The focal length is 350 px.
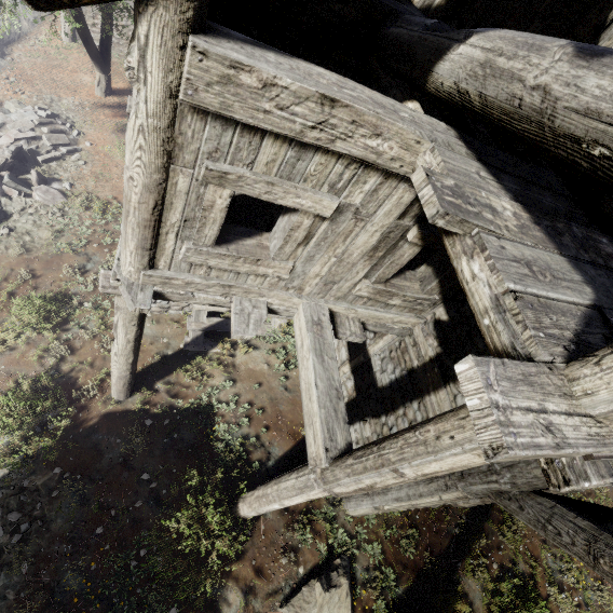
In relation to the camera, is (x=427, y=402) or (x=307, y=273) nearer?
(x=307, y=273)

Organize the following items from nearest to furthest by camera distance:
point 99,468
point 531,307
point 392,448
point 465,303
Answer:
point 531,307
point 392,448
point 465,303
point 99,468

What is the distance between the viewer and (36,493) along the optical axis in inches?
237

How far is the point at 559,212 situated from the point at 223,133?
3254mm

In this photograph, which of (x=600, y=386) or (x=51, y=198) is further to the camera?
(x=51, y=198)

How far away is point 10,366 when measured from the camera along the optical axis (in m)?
7.20

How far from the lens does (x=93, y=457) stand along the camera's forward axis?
21.4 ft

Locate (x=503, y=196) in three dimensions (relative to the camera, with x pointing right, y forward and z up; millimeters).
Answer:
(1700, 3060, 945)

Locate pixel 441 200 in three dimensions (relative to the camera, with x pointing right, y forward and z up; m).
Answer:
(0.94, 2.45, 0.74)

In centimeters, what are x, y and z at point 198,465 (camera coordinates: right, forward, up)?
(-219, 686, -322)

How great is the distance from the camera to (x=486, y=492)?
15.4 ft

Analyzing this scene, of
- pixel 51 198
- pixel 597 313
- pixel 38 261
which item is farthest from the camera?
pixel 51 198

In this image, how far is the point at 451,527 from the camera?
7.70 metres

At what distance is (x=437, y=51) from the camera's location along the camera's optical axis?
3.04 m

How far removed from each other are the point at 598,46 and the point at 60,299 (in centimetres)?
986

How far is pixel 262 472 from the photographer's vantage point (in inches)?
282

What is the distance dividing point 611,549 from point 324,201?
448cm

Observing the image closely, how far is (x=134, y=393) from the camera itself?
742 cm

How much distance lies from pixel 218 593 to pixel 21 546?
11.1ft

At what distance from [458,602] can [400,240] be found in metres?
7.23

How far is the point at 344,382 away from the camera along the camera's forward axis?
800 cm

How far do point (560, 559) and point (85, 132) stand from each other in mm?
19453
